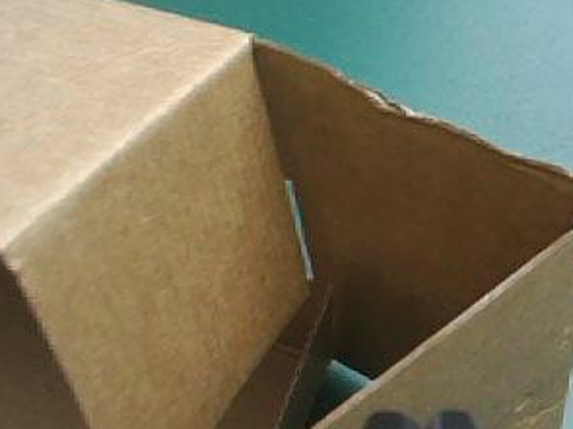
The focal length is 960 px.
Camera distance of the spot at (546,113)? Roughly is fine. ~0.46 meters
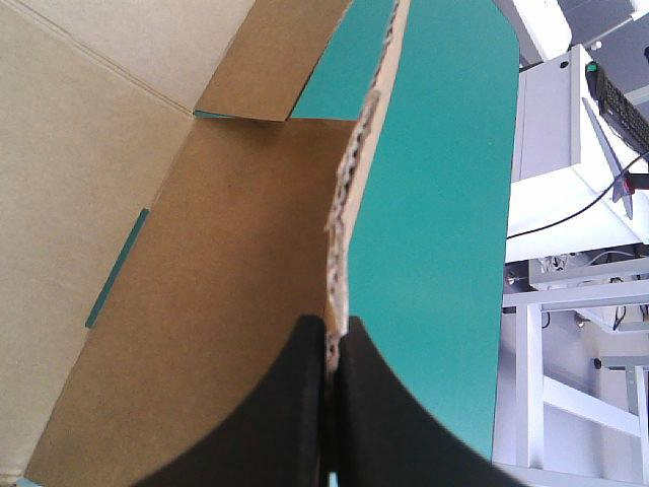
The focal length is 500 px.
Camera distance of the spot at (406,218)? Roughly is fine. ~0.40 meters
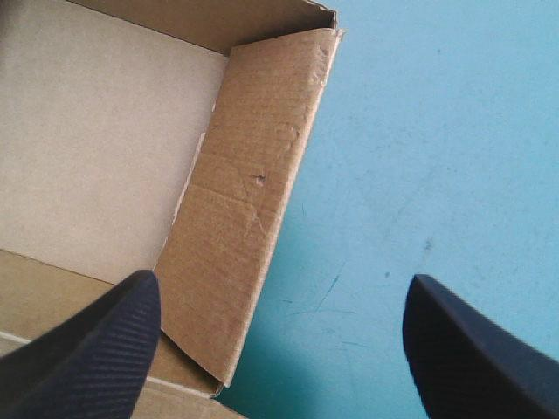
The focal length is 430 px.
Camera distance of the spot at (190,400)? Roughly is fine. ~0.20 meters
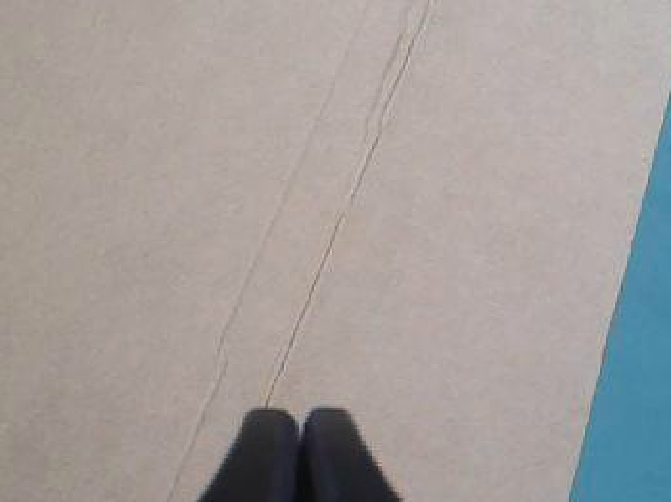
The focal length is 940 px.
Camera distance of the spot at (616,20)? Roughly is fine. ~0.38 meters
